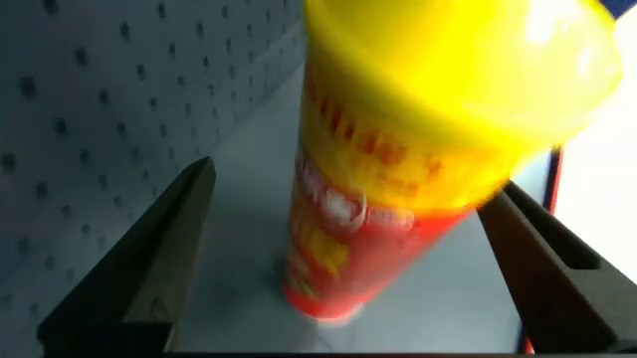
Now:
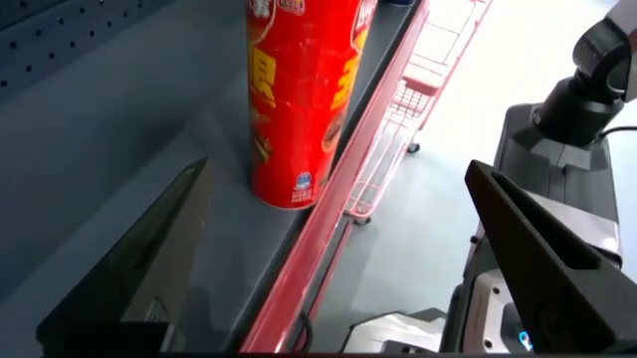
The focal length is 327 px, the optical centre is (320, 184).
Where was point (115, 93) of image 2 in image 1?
[243, 218]
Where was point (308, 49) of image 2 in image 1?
moved
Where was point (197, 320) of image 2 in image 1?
out of view
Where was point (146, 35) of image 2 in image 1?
[266, 119]
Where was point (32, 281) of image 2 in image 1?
out of view
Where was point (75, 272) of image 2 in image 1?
out of view
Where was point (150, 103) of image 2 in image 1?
[285, 236]
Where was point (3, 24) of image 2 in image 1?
[134, 155]
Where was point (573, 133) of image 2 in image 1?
out of view
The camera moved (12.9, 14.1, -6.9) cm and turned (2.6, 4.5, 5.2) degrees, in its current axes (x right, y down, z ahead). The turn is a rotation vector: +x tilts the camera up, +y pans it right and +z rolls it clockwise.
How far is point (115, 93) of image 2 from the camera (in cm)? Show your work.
Match in image 1: (243, 218)
Lens distortion: small
Without the rotation = (243, 218) rotated by (-2.6, -4.5, -5.2) degrees = (219, 242)
Shift in y = 242 - 93 = 149 px
Pixels from centre = 242 - 184 = 58 px
Depth = (focal length · move down - pixels from centre · move ahead) / shift = (327 · 14.1 - 58 · (-6.9)) / 149 = (4610.7 - (-400.2)) / 149 = 5010.9 / 149 = 33.6 cm
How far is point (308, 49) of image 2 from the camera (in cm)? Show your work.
Match in image 1: it moved, so can't triangulate
Depth ≈ 15.7 cm
